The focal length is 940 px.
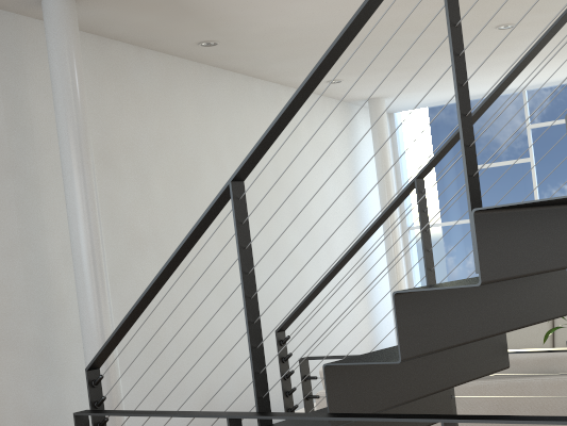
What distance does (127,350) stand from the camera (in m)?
5.04

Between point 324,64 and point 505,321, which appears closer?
point 324,64

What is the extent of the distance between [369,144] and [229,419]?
6.22 metres

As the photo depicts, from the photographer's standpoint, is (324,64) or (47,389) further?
(47,389)

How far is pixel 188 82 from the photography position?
594 centimetres

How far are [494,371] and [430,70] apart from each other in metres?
4.47

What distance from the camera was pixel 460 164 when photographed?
8.85 metres

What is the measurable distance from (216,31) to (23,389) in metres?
2.19

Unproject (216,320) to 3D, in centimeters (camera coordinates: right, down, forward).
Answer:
(-41, 66, 585)

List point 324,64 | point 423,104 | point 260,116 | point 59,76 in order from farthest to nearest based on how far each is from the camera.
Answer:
1. point 423,104
2. point 260,116
3. point 59,76
4. point 324,64

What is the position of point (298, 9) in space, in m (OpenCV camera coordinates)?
(0.08, -1.06, 5.02)

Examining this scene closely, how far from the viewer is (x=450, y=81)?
7.66 m

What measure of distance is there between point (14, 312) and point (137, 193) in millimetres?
1173

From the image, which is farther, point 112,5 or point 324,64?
point 112,5

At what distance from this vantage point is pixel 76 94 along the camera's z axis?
443 cm

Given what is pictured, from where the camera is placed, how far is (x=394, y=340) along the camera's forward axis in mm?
8496

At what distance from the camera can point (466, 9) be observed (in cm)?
534

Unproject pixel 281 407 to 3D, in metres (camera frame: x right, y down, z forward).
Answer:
(-0.01, 1.33, 6.44)

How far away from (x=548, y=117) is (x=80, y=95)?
17.2 feet

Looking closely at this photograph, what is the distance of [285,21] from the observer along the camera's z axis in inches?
207

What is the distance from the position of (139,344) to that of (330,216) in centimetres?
277

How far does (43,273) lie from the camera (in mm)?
4563

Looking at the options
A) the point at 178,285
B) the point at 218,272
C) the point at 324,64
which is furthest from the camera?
the point at 218,272
